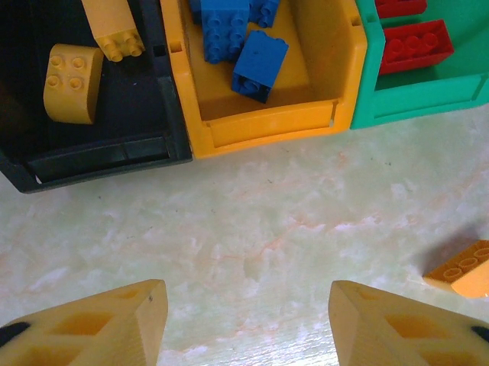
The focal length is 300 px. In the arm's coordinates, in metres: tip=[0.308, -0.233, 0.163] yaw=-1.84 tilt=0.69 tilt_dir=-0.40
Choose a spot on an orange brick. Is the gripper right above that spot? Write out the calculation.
Orange brick: pixel (462, 268)
Spot straight below the gripper: (229, 251)
Gap right in the picture ≈ 0.180 m
Gap up in the picture ≈ -0.013 m
Picture right, in the arm's axes = (cos(yaw), sin(yaw)) = (cos(-1.84), sin(-1.84)) = (-0.266, -0.964)
Picture up, in the arm's axes = (-sin(yaw), cos(yaw)) = (0.964, -0.266)
Move = gap right · picture right + gap up · picture up = 0.180 · (-0.266, -0.964) + (-0.013) · (0.964, -0.266) = (-0.060, -0.170) m
New position = tip + move = (0.308, -0.233) + (-0.060, -0.170) = (0.248, -0.403) m
Length of the move = √((-0.060)² + (-0.170)²) = 0.180 m
Lined up (within 0.02 m)? 0.180 ≥ 0.02, so no
